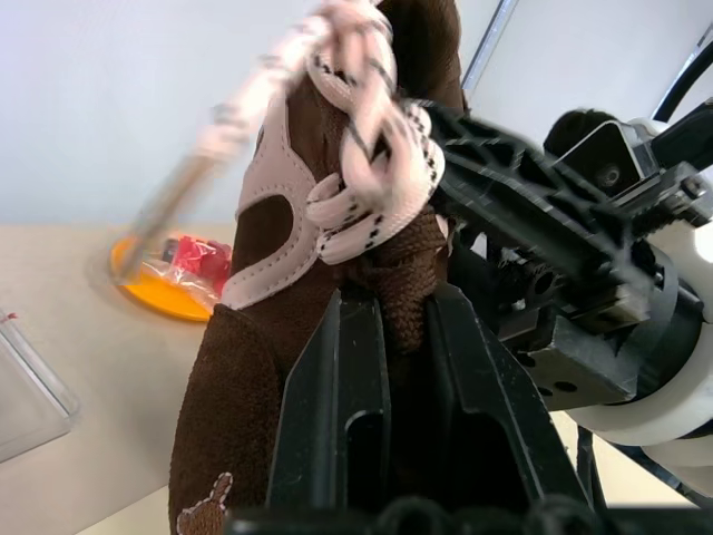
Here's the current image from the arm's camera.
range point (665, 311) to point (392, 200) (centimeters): 8
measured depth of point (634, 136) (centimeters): 13
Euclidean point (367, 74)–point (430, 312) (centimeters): 5
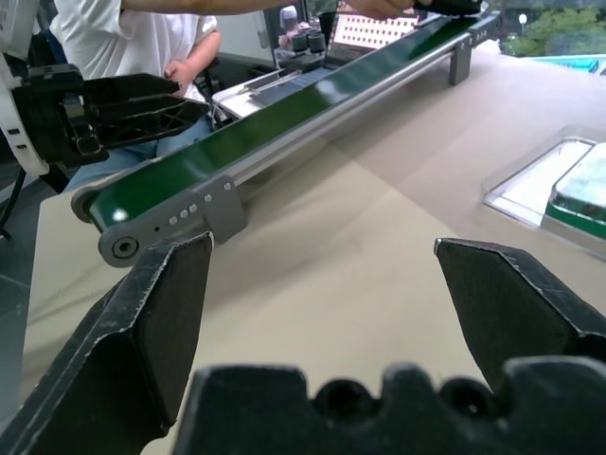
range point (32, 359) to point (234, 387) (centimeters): 39
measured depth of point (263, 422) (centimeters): 4
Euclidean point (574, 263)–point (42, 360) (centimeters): 46
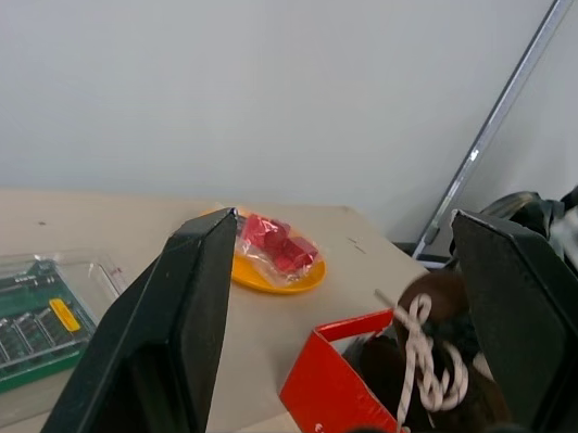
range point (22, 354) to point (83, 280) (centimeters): 11
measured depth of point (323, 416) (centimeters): 34
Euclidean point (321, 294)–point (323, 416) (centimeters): 24
